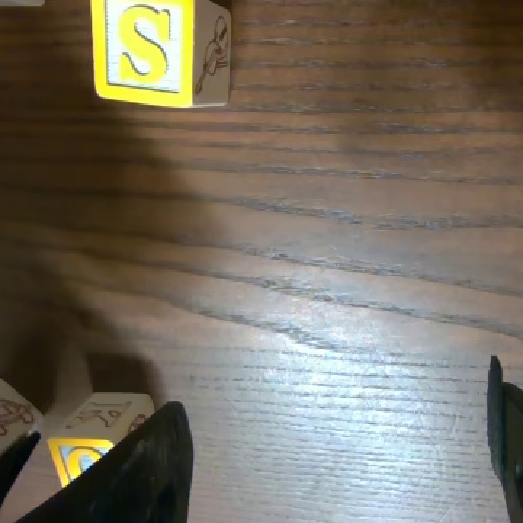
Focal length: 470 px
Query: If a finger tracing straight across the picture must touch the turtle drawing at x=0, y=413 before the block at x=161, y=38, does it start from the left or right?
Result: left
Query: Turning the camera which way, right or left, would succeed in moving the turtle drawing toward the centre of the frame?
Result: left
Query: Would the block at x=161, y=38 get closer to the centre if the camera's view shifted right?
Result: no
